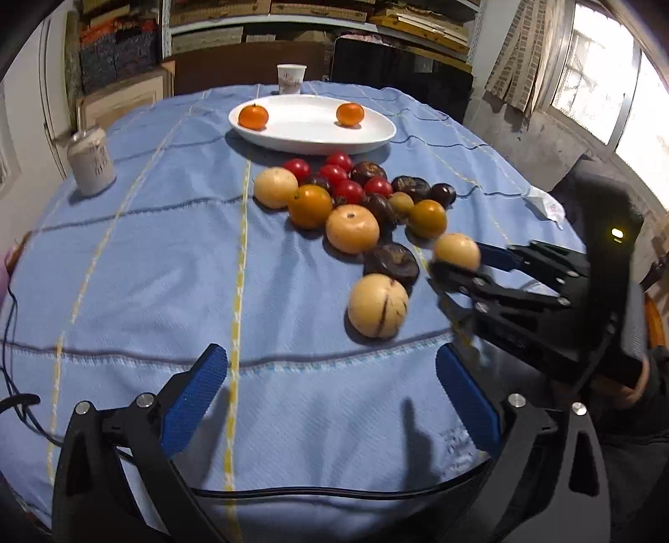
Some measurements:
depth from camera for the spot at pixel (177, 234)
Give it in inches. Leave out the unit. 7.9
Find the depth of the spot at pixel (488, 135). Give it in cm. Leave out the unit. 136.1
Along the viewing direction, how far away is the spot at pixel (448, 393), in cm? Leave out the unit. 9.3
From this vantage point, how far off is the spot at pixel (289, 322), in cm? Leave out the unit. 16.5
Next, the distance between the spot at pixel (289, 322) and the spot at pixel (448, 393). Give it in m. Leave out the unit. 0.107
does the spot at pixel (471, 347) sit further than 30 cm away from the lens Nope
